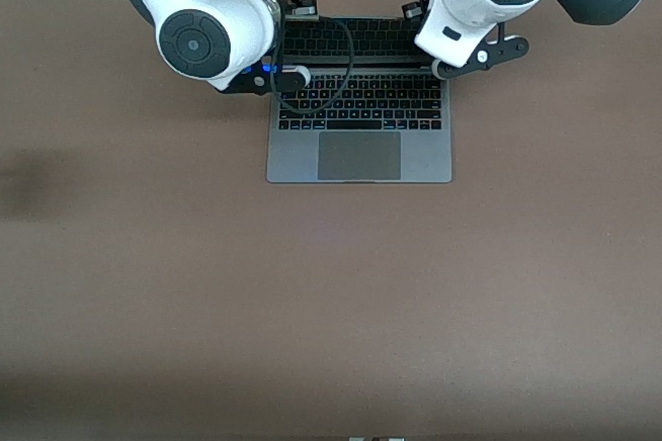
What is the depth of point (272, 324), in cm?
102.0
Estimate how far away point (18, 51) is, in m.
1.168
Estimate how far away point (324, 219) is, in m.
1.072
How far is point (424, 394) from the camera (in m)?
0.987
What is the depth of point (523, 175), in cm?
109.7
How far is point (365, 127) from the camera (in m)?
1.110
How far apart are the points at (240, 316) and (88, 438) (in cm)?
27.3
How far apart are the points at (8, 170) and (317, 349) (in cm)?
59.7
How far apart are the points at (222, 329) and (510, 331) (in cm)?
44.5
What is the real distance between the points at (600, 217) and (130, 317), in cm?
76.0
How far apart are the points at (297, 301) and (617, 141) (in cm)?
59.4
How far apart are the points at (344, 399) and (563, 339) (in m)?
0.345
